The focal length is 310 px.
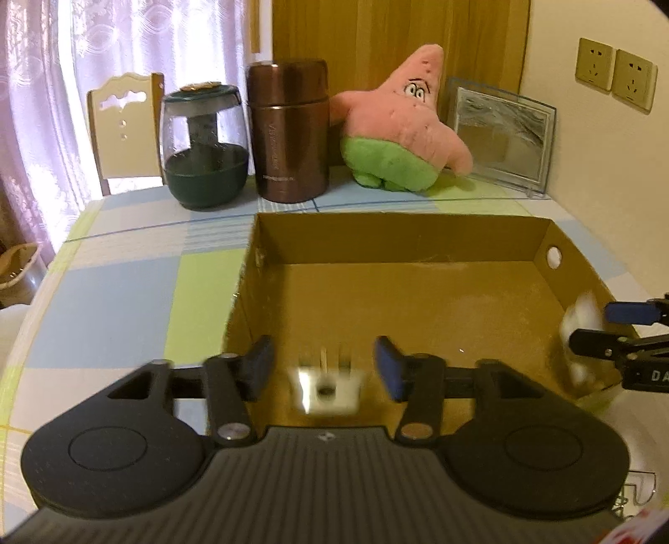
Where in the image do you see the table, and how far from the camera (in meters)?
[126, 293], 0.279 meters

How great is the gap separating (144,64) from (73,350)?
3.885 feet

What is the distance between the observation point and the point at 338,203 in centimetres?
42.4

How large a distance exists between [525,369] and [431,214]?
0.17 meters

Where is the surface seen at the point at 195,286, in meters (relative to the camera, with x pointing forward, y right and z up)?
(0.296, -0.131, -0.021)

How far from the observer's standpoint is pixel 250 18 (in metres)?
0.58

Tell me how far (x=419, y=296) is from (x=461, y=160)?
260 mm

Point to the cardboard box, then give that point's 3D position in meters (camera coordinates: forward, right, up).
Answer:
[402,301], at (0.286, 0.072, -0.034)

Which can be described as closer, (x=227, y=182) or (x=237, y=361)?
(x=237, y=361)

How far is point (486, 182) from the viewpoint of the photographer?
499mm

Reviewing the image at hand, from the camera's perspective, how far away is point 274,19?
34.2 centimetres

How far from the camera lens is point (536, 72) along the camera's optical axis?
0.43 metres

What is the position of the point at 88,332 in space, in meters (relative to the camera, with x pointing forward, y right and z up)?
(0.236, -0.233, -0.065)

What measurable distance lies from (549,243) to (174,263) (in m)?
0.43

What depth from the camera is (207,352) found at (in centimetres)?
23.9

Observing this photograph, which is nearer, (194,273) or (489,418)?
(489,418)

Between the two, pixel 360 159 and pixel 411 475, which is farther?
pixel 360 159

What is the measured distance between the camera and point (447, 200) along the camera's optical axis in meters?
0.44

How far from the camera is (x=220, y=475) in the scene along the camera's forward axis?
1.80 inches
